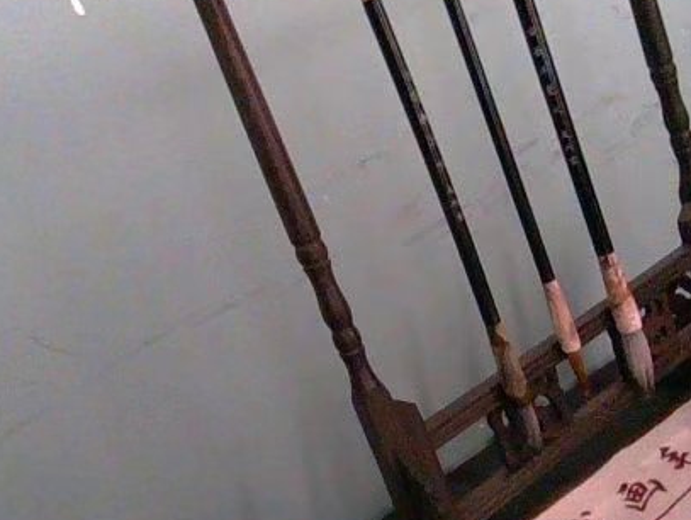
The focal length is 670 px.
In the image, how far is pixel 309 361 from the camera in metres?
0.392

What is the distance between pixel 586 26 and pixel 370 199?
19.0 cm

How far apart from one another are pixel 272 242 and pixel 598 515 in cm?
20.9

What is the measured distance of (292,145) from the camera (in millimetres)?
375

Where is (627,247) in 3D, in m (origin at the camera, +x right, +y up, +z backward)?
(0.198, 0.008, -0.490)

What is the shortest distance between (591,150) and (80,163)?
0.330 meters

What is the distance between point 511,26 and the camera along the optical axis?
0.431m

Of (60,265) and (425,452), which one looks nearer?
(425,452)

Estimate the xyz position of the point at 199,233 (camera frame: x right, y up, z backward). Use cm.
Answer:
(-7.9, 1.4, -35.7)

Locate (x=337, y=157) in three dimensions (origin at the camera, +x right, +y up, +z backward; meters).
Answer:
(-0.006, 0.059, -0.388)

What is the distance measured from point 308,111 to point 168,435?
0.196 metres

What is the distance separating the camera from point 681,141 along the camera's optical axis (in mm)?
334

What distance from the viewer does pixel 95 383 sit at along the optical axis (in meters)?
0.342

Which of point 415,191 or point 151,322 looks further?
point 415,191

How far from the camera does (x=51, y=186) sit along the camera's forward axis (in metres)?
0.322

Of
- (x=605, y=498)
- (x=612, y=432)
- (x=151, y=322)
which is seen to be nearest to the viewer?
(x=605, y=498)

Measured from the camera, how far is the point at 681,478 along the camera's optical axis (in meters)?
0.278

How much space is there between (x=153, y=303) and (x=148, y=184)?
2.47 inches

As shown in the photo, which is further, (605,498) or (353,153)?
(353,153)

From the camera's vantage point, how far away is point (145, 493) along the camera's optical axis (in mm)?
357

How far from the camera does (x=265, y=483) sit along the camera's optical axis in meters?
0.386

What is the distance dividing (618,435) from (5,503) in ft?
1.006

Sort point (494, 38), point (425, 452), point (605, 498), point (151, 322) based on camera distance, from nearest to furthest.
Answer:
point (425, 452) < point (605, 498) < point (151, 322) < point (494, 38)
